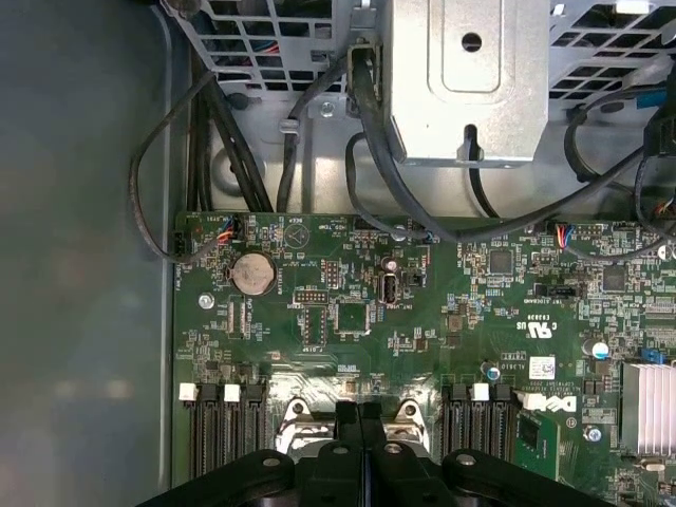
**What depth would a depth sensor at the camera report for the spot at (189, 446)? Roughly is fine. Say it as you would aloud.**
Two hundred five millimetres.

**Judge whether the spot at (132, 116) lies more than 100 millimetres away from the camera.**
Yes.

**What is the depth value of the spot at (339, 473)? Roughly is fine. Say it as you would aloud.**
Ninety-six millimetres.

